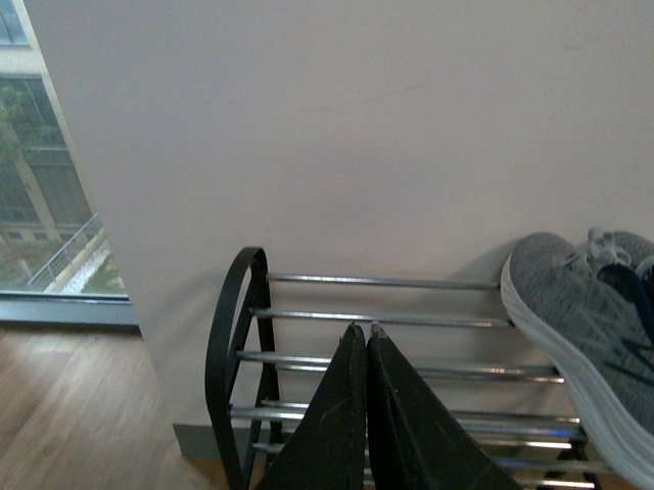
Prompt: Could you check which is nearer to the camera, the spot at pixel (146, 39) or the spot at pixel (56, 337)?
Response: the spot at pixel (146, 39)

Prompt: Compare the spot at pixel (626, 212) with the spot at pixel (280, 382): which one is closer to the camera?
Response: the spot at pixel (626, 212)

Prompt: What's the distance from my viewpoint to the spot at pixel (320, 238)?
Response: 18.1 inches

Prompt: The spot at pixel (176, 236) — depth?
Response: 18.4 inches

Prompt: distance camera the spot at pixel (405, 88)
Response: 14.5 inches

